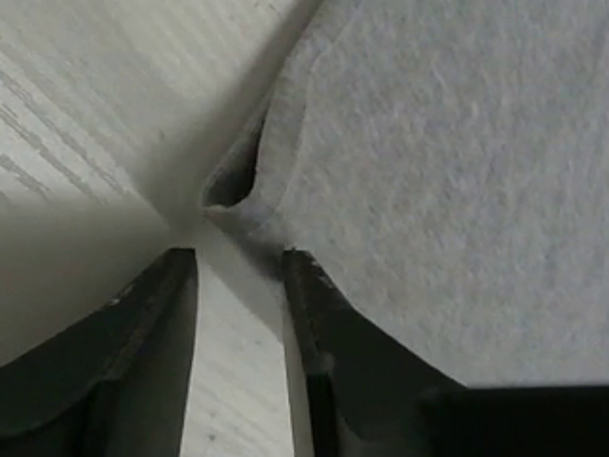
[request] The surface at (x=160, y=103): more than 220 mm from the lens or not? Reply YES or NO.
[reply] NO.
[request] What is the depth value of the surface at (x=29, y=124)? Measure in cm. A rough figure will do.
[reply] About 12 cm.
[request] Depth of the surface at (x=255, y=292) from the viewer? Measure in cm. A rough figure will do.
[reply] About 17 cm.
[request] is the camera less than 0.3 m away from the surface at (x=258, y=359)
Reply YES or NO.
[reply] YES.
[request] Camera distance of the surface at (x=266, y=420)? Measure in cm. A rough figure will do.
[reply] About 19 cm.
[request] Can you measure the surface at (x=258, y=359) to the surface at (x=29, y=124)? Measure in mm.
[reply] About 84 mm.
